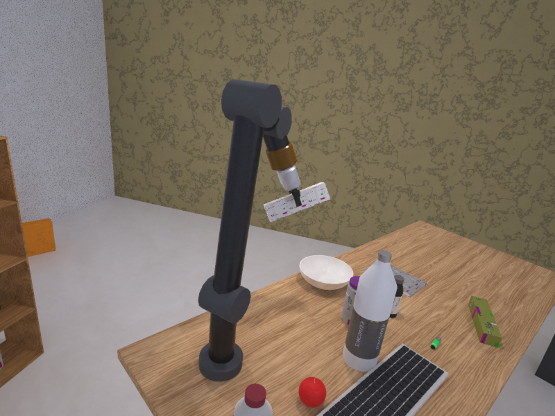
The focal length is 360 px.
Query: With the bottle @ (370, 314) as zero, what's the depth of the box @ (290, 204)?
A: 0.210 m
B: 0.101 m
C: 0.146 m
Result: C: 0.146 m
Query: As seen in the photo, which lies farther from the camera: the bowl @ (325, 272) or the point at (454, 390)?
A: the point at (454, 390)
B: the bowl @ (325, 272)
Result: B: the bowl @ (325, 272)
Query: If I'm looking through this camera, how far away is the keyboard @ (390, 387)?
A: 1.495 m
B: 2.691 m
C: 0.830 m
Result: C: 0.830 m
